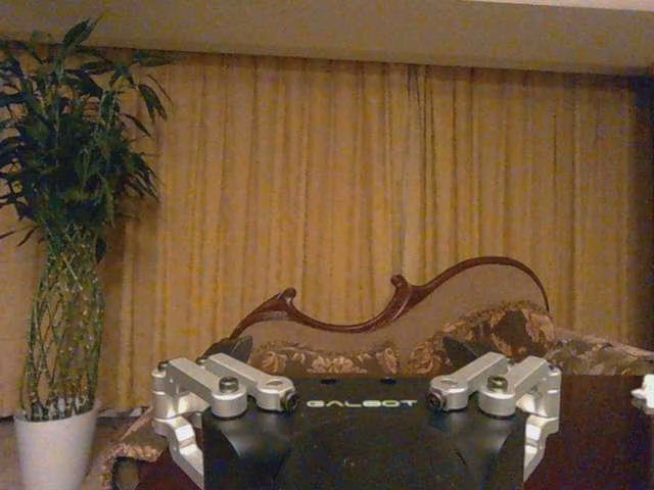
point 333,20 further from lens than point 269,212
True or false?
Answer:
False.
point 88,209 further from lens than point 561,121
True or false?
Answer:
False.
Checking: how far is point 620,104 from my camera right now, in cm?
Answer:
277 cm.
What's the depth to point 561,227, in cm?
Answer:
271 cm.
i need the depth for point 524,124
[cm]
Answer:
272 cm.
